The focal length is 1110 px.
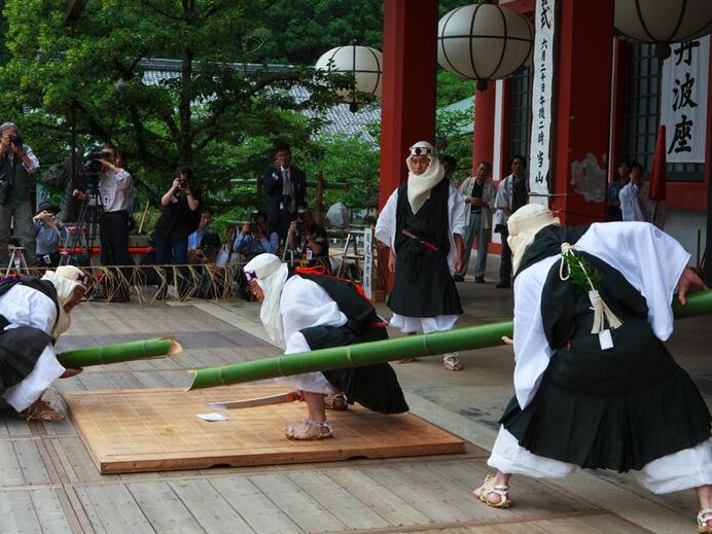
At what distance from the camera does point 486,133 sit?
1790 cm

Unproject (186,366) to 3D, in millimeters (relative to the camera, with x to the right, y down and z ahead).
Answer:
(-1212, 715, 7910)

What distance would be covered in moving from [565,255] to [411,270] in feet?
12.5

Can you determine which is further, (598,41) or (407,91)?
(407,91)

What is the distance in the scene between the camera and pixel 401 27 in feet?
36.8

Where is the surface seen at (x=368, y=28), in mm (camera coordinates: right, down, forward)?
(331, -6168, 28724)

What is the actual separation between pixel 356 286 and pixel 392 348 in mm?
1170

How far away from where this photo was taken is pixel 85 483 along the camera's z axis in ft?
16.1

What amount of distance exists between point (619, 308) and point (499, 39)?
787cm

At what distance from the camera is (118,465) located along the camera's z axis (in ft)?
16.5

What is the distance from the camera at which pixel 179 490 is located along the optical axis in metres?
4.82

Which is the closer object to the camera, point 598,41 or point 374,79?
point 598,41

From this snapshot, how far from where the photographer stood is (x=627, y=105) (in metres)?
15.0

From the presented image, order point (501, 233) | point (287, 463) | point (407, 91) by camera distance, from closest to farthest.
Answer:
point (287, 463)
point (407, 91)
point (501, 233)

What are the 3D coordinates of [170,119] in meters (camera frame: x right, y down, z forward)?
(-2.24, -1.78, 13.36)

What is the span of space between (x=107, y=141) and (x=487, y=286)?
4.87 m

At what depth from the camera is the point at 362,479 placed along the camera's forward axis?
507cm

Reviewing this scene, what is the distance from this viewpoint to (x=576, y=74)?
26.9 ft

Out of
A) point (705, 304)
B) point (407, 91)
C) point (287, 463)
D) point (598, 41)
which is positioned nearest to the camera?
point (705, 304)

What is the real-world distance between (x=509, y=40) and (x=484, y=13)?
0.40 meters

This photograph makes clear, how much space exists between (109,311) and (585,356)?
7.55m

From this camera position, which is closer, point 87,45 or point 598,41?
point 598,41

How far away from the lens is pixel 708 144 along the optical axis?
13.0 metres
